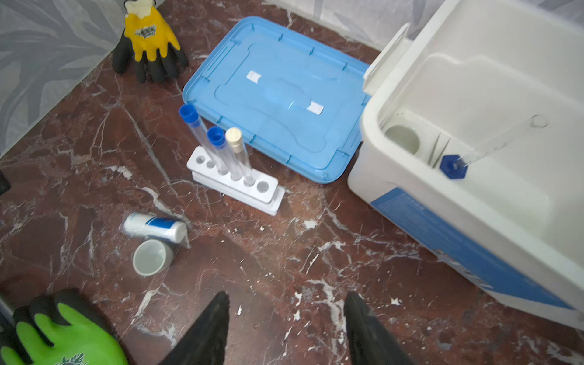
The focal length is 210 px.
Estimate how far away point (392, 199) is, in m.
0.257
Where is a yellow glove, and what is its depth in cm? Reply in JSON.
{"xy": [148, 42], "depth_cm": 41.5}
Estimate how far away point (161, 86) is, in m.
0.420
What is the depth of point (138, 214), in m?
0.320
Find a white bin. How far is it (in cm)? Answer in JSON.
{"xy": [489, 69], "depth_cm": 26.7}
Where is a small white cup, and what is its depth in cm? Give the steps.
Location: (153, 254)
Opposite edges: (144, 242), (159, 272)
Size in pixels = sqrt((159 - 144)**2 + (272 - 242)**2) = 34 px
Actual size ~ 4.6 cm
Depth = focal length * actual size / size in pixels = 210 * 4.6 / 34 = 28.4 cm
